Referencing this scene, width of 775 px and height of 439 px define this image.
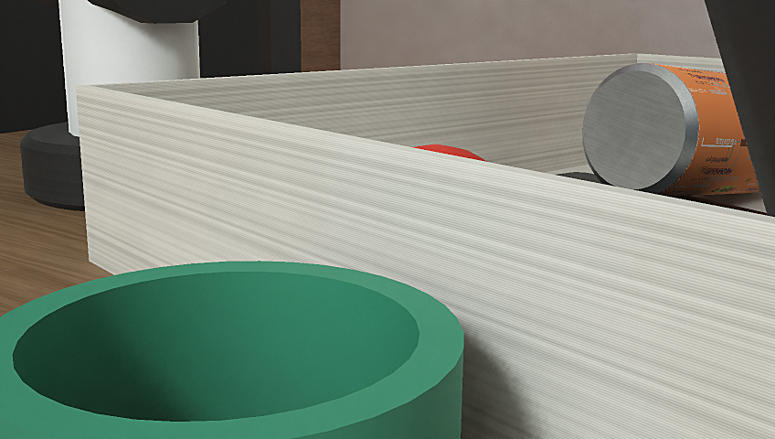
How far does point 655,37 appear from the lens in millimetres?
2724

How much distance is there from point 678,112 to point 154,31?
0.272 m

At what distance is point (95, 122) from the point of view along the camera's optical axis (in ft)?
1.150

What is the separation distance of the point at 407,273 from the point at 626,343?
0.064 metres

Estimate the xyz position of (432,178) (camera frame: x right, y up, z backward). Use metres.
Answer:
(0.011, 0.010, -0.208)

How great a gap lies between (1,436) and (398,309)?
0.268 feet

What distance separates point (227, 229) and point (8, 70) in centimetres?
52.2

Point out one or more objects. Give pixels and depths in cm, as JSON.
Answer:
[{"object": "can", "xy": [667, 133], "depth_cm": 41.7}]

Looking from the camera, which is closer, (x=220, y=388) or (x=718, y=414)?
(x=718, y=414)

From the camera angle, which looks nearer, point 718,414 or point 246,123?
point 718,414

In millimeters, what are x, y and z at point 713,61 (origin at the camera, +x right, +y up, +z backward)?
(211, 102, -569)

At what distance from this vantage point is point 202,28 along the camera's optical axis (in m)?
0.895

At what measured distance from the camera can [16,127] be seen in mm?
734

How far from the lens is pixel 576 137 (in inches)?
22.90

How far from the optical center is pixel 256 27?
0.962 metres

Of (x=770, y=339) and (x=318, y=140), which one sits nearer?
(x=770, y=339)

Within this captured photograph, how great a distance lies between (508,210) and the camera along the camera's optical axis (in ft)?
0.627

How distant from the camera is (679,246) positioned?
0.161 metres
